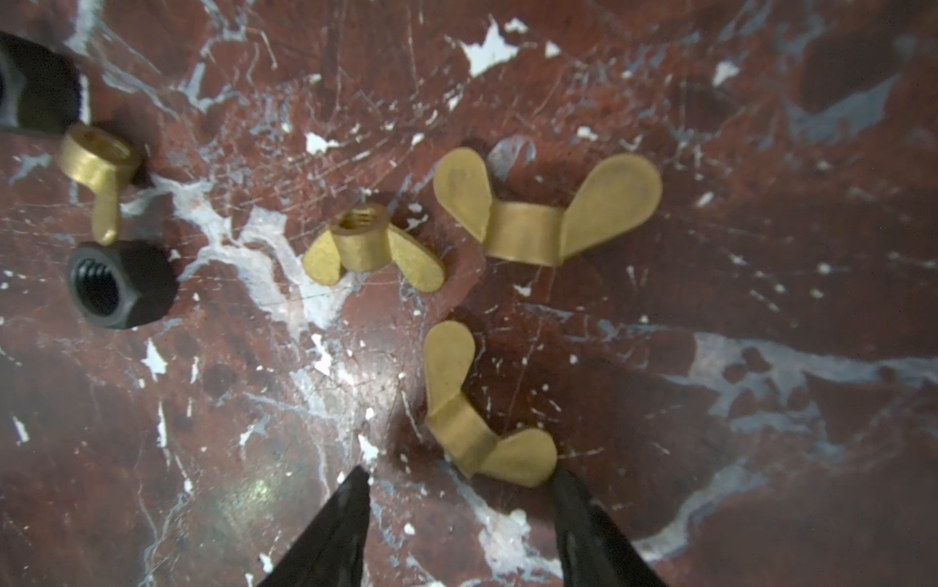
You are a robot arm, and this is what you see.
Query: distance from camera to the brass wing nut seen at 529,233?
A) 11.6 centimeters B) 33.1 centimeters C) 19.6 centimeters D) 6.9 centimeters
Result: D)
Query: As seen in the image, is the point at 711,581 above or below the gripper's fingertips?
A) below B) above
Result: A)
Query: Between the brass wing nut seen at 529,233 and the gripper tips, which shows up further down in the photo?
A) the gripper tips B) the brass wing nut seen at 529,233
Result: A)
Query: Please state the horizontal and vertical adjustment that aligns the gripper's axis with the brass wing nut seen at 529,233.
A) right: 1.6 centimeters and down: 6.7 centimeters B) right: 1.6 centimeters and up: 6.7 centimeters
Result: B)
